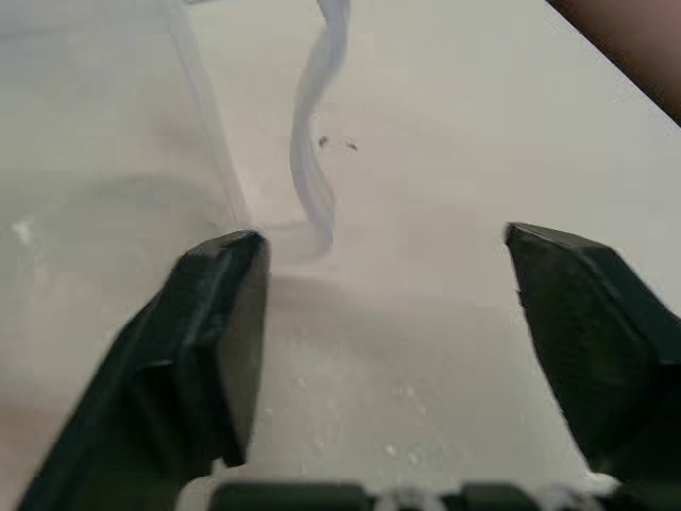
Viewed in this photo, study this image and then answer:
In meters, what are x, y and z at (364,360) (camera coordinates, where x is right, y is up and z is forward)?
(0.007, -0.032, 0.125)

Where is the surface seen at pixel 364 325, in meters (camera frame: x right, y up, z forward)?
(0.007, -0.023, 0.129)

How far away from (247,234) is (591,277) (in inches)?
2.45

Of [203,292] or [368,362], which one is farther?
[368,362]

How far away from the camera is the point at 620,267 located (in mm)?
67

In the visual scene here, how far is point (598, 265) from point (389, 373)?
7.1cm

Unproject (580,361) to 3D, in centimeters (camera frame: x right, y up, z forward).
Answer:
(3.9, -1.8, 6.8)

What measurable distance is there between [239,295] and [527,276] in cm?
6.0

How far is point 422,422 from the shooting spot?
11.6cm

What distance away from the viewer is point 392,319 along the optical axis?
0.430 feet

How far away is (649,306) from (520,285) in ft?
0.110

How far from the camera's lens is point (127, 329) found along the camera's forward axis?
6.1cm

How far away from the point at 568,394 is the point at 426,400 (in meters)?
0.053

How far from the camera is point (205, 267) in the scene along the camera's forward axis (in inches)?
2.71

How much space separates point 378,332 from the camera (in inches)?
5.07

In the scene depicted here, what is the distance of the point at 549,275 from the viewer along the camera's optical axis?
78 mm

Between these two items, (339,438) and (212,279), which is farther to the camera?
(339,438)

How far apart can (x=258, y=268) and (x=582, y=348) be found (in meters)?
0.058

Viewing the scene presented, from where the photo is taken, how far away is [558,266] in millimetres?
75

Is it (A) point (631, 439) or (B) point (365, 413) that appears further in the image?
(B) point (365, 413)

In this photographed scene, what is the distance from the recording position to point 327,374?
0.121 meters
